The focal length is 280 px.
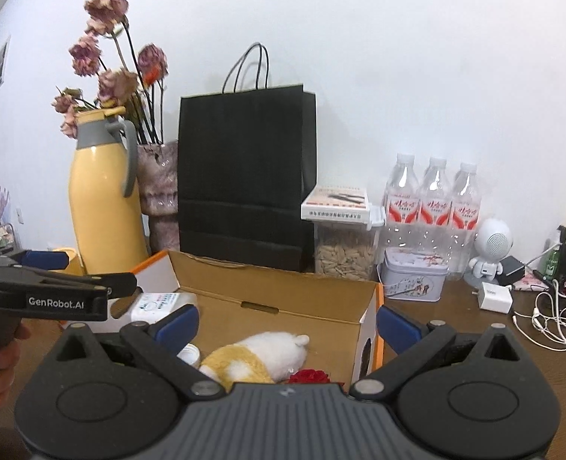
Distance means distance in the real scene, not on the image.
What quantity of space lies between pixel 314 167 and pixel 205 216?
21.7 cm

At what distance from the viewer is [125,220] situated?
1.379 ft

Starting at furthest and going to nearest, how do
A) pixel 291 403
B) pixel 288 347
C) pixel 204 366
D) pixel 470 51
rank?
pixel 470 51 → pixel 288 347 → pixel 204 366 → pixel 291 403

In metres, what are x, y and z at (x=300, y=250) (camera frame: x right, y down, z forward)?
(0.029, 0.033, 0.459)

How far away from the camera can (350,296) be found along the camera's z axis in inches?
13.56

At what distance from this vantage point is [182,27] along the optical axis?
50.5 cm

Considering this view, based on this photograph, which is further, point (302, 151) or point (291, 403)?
point (302, 151)

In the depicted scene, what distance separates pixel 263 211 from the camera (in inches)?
18.28

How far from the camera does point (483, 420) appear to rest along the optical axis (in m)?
0.03

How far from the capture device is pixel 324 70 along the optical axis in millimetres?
463

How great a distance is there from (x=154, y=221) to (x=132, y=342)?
0.52m

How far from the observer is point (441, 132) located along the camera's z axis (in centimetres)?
43.2

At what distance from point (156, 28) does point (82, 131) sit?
0.38 meters

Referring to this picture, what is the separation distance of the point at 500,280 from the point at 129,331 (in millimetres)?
583

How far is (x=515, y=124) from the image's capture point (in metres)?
0.37

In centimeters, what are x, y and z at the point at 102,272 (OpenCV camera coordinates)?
(-31.2, 7.0, 40.8)

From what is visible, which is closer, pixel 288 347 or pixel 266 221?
pixel 288 347

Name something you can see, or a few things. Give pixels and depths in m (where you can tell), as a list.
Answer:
- plush toy (260,357): 0.237 m
- white charger (496,297): 0.349 m
- red flower (308,376): 0.234 m
- cables (552,317)
- tin (415,278): 0.396 m
